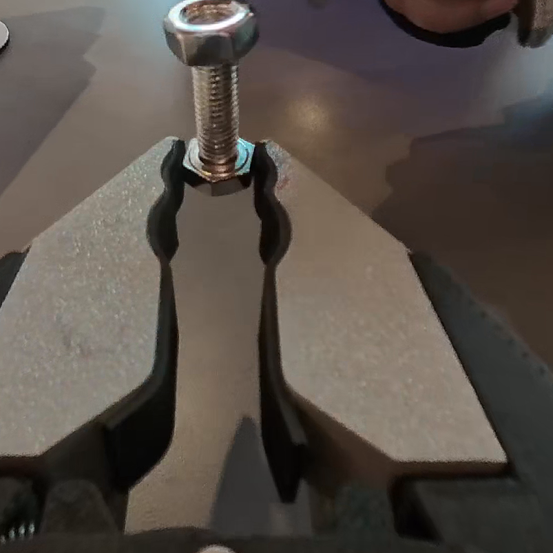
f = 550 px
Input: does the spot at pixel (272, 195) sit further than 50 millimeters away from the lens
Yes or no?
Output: yes
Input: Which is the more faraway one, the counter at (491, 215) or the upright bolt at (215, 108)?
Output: the counter
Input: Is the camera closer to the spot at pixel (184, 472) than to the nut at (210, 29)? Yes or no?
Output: no
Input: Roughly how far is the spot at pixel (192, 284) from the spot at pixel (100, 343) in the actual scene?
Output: 155 millimeters
